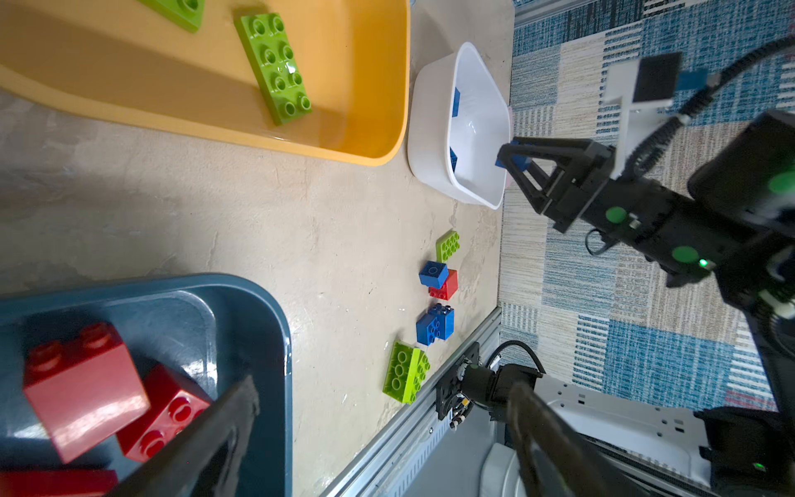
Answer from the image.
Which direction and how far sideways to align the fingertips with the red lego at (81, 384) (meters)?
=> It's 0.131 meters to the left.
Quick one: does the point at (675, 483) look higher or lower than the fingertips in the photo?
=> In the photo, the point at (675, 483) appears lower than the fingertips.
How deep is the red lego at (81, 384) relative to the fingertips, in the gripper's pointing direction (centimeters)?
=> 1.8 centimeters forward.
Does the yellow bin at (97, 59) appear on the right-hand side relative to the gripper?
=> No.
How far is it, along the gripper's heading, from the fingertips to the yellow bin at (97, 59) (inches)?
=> About 3.8 inches, forward only.
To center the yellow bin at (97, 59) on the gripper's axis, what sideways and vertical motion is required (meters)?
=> Move the gripper 0.140 meters to the left and 0.102 meters up.
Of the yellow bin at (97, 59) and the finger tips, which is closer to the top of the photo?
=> The yellow bin at (97, 59) is nearer the top of the photo than the finger tips.
